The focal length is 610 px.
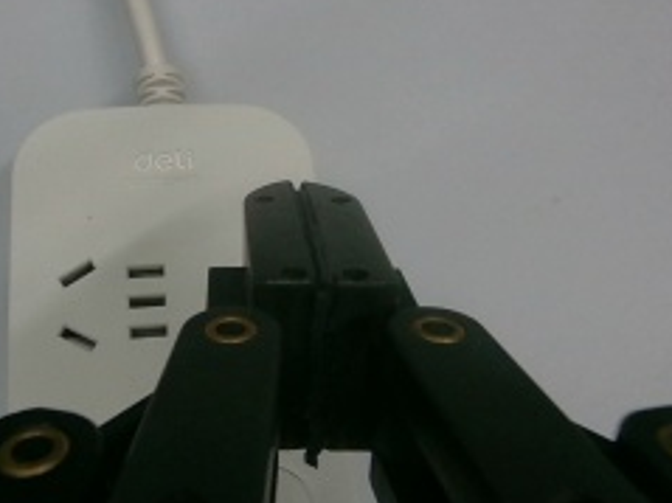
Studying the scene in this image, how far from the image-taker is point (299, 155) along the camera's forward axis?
0.144m

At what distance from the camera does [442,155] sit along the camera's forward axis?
192 millimetres

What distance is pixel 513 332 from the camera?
0.580ft

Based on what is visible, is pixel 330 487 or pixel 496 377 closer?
pixel 496 377

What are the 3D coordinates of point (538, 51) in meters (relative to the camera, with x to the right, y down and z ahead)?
(0.066, -0.066, 0.213)

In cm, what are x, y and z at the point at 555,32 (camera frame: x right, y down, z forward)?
(7.3, -7.4, 21.8)

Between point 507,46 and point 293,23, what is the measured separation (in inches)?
2.82

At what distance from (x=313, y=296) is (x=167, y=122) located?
0.075m

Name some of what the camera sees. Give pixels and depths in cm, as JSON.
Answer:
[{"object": "strip", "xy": [122, 290], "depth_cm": 12.4}]

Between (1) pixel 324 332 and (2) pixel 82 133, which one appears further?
(2) pixel 82 133

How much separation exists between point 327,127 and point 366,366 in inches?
4.51

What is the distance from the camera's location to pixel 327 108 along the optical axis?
18.9 cm

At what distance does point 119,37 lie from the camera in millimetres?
180

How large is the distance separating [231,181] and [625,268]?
123 mm

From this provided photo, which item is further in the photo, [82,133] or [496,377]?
[82,133]

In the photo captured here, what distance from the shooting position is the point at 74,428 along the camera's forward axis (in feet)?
0.196

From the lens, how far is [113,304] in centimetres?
12.3

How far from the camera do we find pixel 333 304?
83mm
